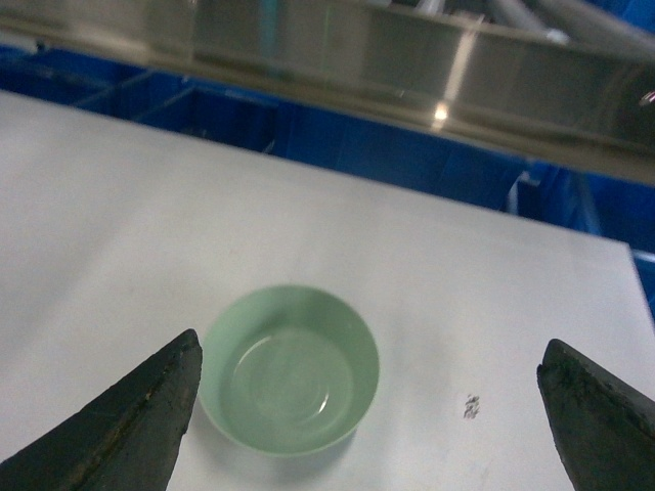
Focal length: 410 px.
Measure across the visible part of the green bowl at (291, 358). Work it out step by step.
Real size ≈ 11.8 cm
Edge pixels: (282, 456), (298, 286)
Size in the image = √((298 − 282)² + (456 − 286)²) = 171 px
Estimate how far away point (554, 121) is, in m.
0.389
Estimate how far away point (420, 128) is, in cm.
41.5
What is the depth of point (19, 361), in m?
0.302
